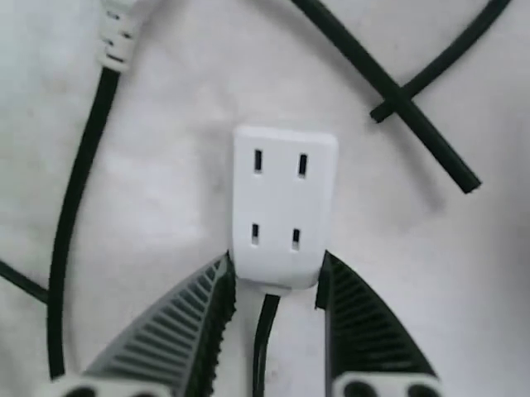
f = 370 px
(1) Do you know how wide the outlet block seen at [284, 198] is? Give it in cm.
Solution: approx. 2.7 cm
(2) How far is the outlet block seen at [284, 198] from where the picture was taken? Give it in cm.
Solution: approx. 10.1 cm
